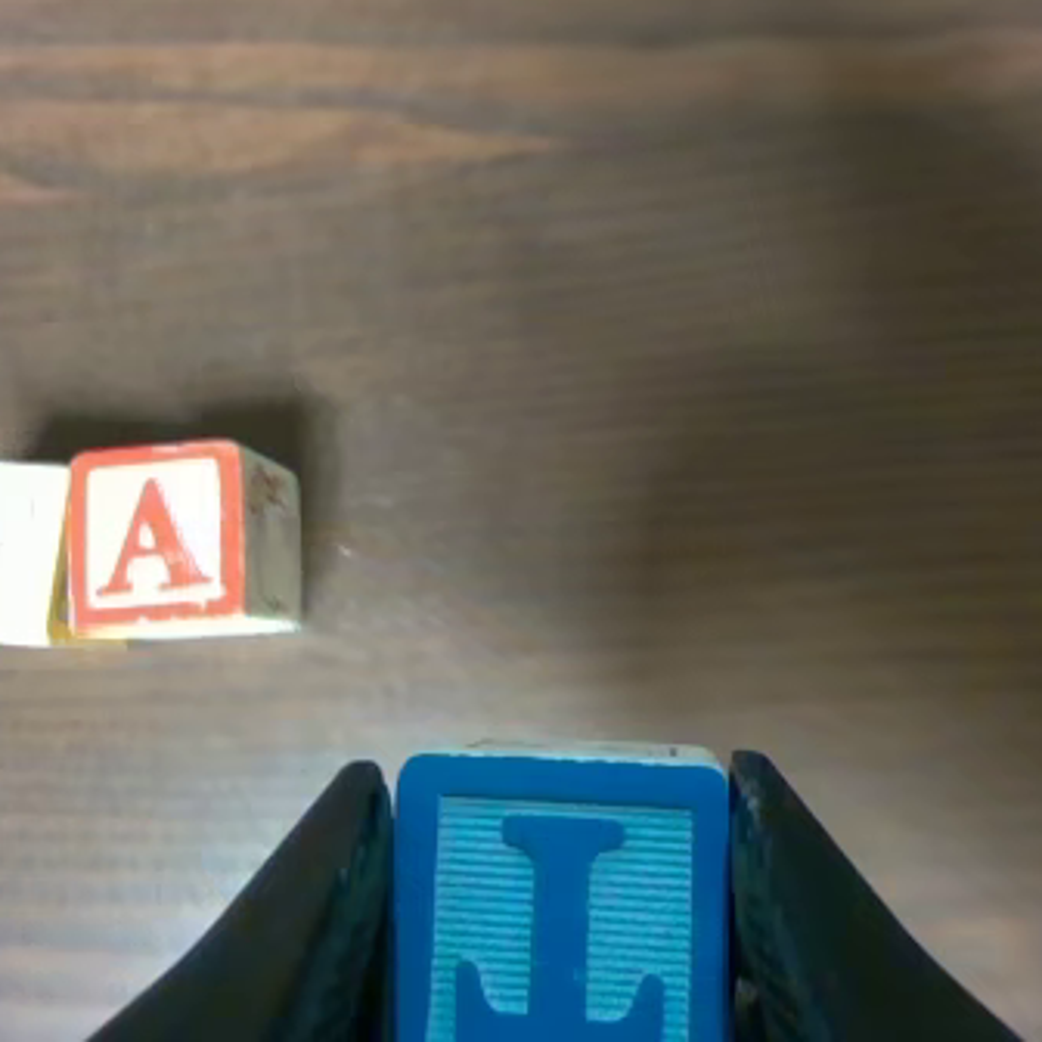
Prompt: Give me the width of the whitish block at (181, 510), please.
Response: I'd put it at 3.8 cm.

Prompt: Looking at this photo, what's the depth of the whitish block at (181, 510)?
Response: Around 16.4 cm.

